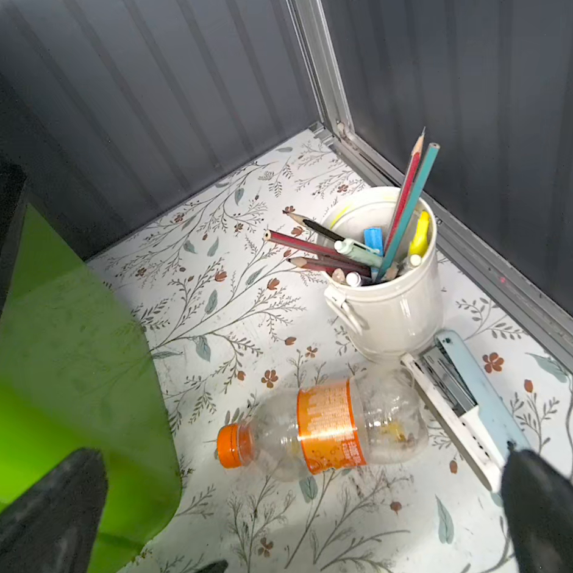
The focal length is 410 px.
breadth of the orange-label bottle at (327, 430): 0.041 metres
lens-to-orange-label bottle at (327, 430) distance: 0.286 metres
